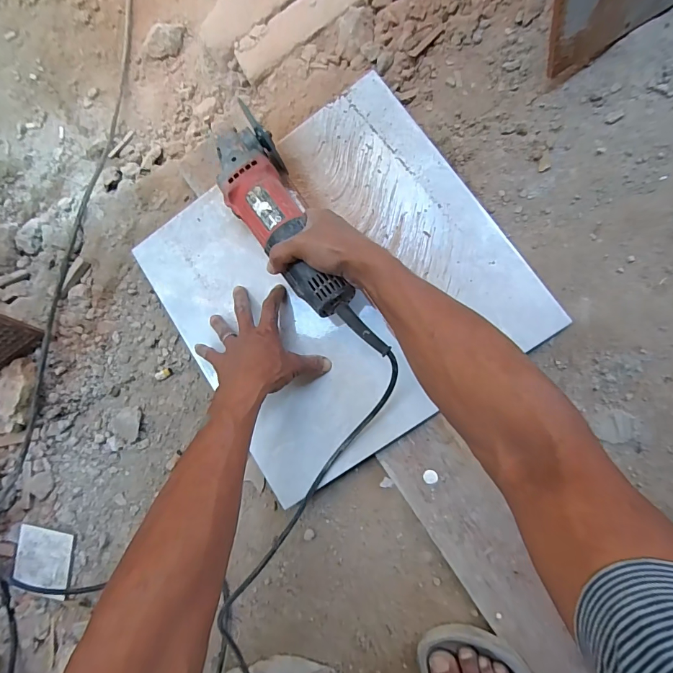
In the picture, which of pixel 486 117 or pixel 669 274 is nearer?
pixel 669 274

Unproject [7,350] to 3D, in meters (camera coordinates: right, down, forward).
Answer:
(-0.460, 0.020, 0.562)

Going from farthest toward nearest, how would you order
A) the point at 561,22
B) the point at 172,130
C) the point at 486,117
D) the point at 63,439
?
the point at 172,130 → the point at 63,439 → the point at 486,117 → the point at 561,22

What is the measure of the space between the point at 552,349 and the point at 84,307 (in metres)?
0.630

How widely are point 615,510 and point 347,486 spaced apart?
33.9cm

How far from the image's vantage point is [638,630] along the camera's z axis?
0.536 feet

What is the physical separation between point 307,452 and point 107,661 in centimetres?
29.0

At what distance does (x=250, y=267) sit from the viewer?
1.698 ft

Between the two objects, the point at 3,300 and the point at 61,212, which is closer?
the point at 3,300

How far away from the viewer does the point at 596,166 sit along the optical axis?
18.53 inches

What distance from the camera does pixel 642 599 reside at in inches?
6.63

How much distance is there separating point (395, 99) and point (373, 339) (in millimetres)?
317

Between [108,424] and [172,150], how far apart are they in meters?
0.455

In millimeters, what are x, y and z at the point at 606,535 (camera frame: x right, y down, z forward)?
(132, 98, 197)

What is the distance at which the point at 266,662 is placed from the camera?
506 mm

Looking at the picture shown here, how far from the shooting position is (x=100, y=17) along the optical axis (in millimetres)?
780

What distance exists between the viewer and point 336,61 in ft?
1.849

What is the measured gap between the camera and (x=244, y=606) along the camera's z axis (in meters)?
0.519

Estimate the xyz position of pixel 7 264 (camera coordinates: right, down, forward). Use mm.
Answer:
(-497, -109, 607)

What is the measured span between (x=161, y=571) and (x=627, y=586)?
0.808ft

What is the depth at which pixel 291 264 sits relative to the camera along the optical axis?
42.5 cm

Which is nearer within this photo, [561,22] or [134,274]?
[561,22]

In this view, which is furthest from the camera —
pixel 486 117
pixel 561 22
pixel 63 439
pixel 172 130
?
pixel 172 130
